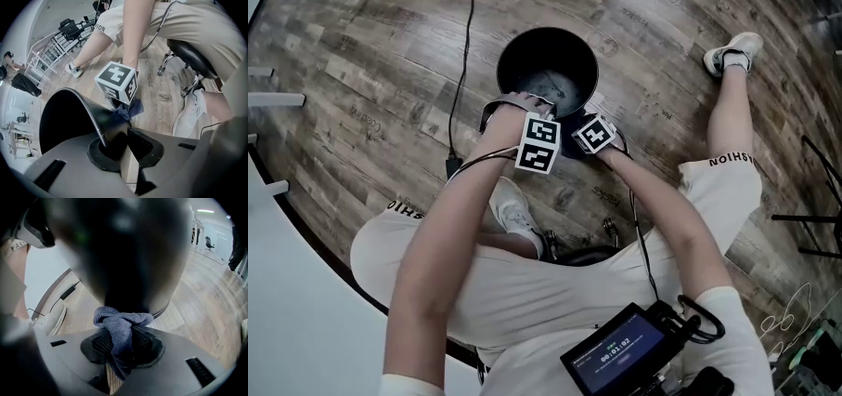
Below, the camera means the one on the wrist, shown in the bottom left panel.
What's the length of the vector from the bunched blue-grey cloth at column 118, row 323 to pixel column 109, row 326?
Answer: about 0.5 inches
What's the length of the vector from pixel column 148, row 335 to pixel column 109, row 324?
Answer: about 2.1 inches
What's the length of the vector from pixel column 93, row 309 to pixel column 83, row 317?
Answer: about 1.8 inches
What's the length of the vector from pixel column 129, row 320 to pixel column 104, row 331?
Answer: about 1.6 inches
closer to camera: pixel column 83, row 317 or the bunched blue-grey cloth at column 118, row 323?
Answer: the bunched blue-grey cloth at column 118, row 323
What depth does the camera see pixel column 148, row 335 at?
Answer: about 2.3 inches
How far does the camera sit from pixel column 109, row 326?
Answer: about 3.0 inches
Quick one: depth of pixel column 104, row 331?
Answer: about 2.9 inches
